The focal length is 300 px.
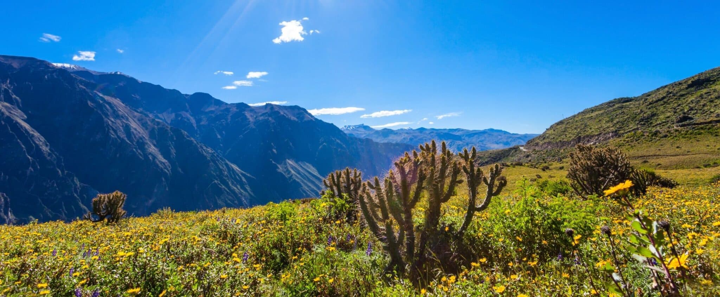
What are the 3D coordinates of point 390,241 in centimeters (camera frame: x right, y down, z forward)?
(63, 191, 614)

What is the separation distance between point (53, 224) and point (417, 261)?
15.2 metres

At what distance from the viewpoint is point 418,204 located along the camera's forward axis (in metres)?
12.4

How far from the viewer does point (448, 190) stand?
737 cm

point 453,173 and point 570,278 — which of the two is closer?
point 570,278

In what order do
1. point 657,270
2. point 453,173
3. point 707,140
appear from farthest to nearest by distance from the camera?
point 707,140 → point 453,173 → point 657,270

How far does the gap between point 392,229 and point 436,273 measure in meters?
1.30

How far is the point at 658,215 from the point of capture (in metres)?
6.57

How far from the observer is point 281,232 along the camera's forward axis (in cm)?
783

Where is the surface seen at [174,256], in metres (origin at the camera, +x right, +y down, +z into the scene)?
(-3.75, 2.19, 6.01)

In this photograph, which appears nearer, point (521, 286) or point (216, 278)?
point (521, 286)

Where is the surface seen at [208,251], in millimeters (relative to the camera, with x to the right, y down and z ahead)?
(-3409, 2327, 6684)

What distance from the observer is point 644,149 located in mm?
54656

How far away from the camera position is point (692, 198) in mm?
9562

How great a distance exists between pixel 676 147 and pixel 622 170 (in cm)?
5302

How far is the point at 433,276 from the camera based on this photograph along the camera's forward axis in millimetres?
5738

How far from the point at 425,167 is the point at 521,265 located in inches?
124

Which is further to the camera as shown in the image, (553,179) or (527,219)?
(553,179)

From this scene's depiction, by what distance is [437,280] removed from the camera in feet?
17.2

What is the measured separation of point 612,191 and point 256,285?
16.8ft

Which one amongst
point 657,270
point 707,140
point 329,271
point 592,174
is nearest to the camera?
point 657,270

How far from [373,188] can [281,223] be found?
304cm

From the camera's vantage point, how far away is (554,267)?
4.55 m
